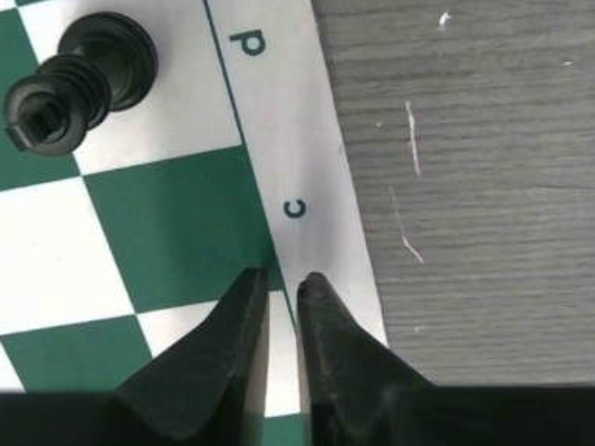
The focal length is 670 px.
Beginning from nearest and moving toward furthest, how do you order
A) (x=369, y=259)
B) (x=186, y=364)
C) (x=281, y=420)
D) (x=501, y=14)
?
(x=186, y=364)
(x=501, y=14)
(x=369, y=259)
(x=281, y=420)

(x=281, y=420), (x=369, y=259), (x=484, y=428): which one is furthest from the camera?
(x=281, y=420)

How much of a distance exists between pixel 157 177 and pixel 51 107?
41 millimetres

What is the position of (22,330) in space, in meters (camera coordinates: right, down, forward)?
(-0.068, 0.027, 0.166)

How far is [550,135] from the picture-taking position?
13.9 cm

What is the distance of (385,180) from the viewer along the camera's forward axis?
145mm

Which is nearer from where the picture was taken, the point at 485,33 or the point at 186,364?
the point at 186,364

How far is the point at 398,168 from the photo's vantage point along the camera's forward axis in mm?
143

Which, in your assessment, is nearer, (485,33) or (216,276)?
(485,33)

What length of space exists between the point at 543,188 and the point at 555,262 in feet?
0.06

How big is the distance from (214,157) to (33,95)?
1.73 inches

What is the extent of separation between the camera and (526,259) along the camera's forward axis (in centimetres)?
15.2

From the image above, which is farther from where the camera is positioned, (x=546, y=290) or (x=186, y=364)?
(x=546, y=290)

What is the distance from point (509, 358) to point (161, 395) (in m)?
0.11

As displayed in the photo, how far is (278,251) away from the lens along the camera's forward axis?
153mm

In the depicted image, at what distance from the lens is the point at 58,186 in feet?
0.48

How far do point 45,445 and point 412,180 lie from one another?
4.67 inches

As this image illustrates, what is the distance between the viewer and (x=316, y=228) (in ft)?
0.49

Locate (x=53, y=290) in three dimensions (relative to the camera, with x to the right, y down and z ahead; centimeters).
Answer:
(-5.8, 1.6, 16.0)

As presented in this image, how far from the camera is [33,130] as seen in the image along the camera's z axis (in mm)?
106

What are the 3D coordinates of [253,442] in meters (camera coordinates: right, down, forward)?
(-0.008, 0.040, 0.125)

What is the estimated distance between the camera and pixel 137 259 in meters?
0.15

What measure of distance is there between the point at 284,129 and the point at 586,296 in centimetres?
8.0
